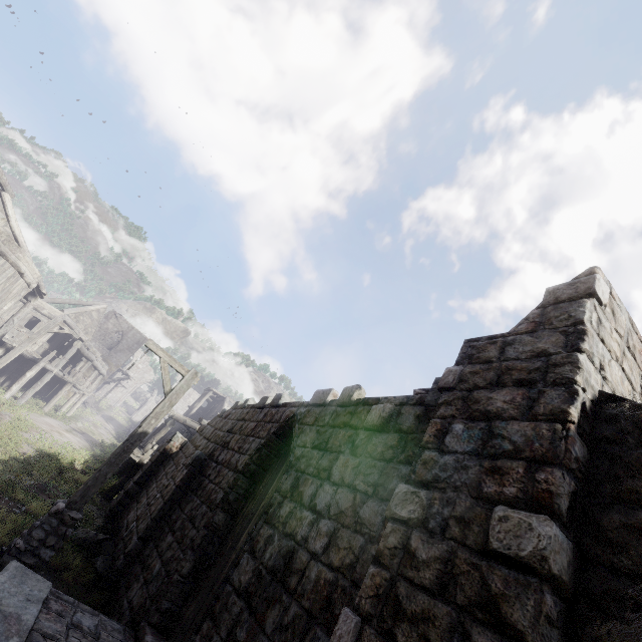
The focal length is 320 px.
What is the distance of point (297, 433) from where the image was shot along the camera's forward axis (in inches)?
240

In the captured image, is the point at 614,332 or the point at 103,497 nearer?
the point at 614,332

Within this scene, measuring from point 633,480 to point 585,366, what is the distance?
35.5 inches

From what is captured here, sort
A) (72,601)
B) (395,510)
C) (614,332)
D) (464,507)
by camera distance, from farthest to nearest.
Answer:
(72,601) > (614,332) > (395,510) > (464,507)

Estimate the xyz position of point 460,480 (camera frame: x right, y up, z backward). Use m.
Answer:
(1.17, -1.34, -2.68)

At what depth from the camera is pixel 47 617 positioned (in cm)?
453

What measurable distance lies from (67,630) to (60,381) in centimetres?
2963

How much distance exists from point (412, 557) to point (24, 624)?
516cm

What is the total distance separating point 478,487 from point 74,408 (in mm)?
38578

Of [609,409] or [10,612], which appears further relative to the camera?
[10,612]

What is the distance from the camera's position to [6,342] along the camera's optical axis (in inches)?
781

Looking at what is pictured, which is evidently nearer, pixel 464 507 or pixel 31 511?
pixel 464 507

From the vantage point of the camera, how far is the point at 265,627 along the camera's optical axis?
348 centimetres

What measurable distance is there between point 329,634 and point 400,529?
3.92ft

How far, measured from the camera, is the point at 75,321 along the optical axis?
26.0 meters

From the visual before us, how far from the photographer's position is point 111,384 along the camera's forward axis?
59.7 metres

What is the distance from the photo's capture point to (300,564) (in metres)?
3.78

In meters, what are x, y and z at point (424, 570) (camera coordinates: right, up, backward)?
(0.77, -1.84, -2.37)

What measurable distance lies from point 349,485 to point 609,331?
3306 millimetres

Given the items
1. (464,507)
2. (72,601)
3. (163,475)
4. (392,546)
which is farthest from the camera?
(163,475)

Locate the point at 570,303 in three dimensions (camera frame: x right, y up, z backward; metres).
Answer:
(2.51, 0.18, -3.24)

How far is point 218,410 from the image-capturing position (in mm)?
38312

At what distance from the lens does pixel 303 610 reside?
327 centimetres
